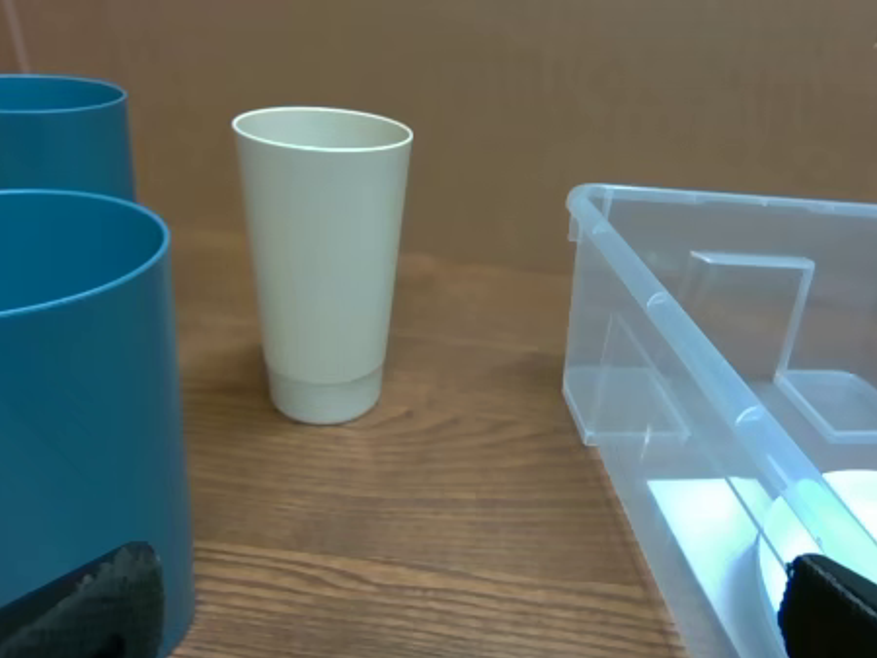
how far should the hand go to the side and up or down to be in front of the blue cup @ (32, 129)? left 20.6 cm / up 3.7 cm
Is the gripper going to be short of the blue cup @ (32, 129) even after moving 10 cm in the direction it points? yes
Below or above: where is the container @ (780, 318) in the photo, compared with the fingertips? above
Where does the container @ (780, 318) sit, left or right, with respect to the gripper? right
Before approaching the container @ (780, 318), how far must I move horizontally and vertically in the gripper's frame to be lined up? right 21.2 cm / down 10.1 cm
